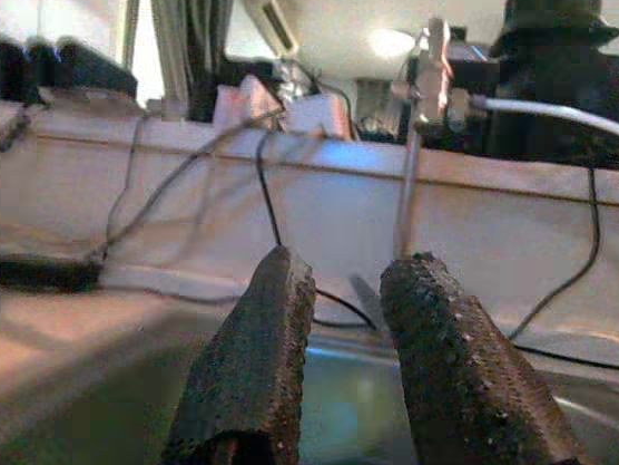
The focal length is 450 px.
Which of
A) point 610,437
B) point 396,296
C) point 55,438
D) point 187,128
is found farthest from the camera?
point 187,128

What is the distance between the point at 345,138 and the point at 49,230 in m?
0.445

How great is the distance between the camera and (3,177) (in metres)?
0.659

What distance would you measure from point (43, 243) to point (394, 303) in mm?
678

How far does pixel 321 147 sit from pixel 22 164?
442 mm

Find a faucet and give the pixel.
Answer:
(416, 143)

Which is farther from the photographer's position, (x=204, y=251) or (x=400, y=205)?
(x=204, y=251)

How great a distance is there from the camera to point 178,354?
469 millimetres

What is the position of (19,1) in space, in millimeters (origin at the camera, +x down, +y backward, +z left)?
(-514, -1011, 647)

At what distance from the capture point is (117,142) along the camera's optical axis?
24.04 inches

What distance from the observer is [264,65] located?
626 mm

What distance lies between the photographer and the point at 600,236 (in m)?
0.510

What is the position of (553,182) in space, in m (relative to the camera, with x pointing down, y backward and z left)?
(-0.057, -0.501, -0.280)

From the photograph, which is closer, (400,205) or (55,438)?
(55,438)

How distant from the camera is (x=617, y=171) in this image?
19.67 inches

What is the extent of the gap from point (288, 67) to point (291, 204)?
20.9 centimetres

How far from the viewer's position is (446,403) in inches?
2.65

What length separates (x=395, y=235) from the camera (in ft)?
1.687
